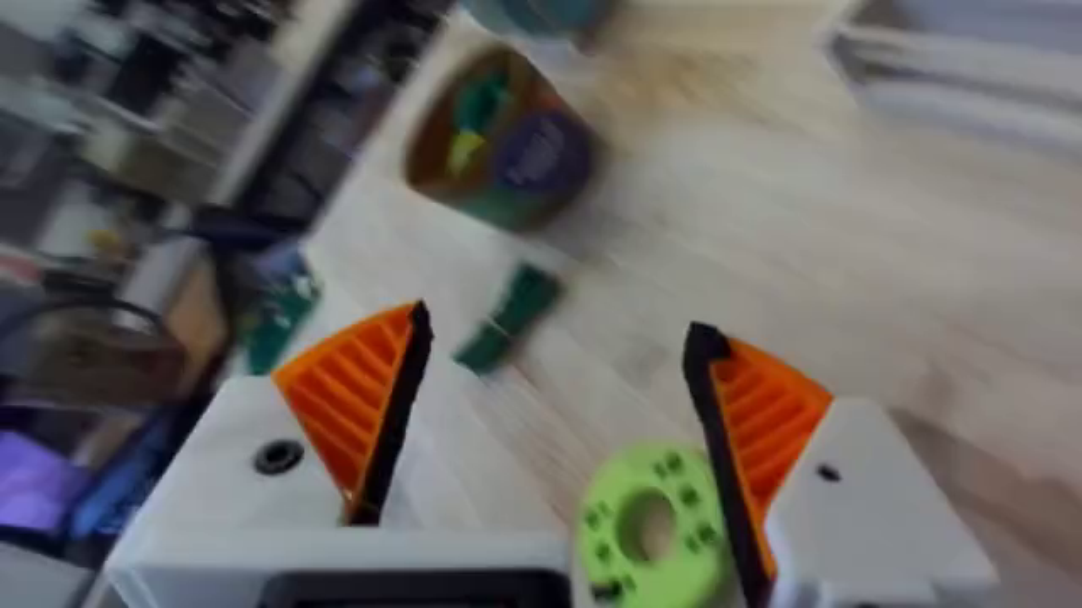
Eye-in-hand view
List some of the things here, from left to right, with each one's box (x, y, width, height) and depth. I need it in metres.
purple object: [0, 432, 90, 98], 1.543 m
teal container: [404, 46, 193, 185], 0.458 m
dark green cable bundle: [455, 263, 106, 112], 0.452 m
purple object: [494, 110, 98, 84], 0.461 m
green and yellow object: [577, 444, 153, 164], 0.281 m

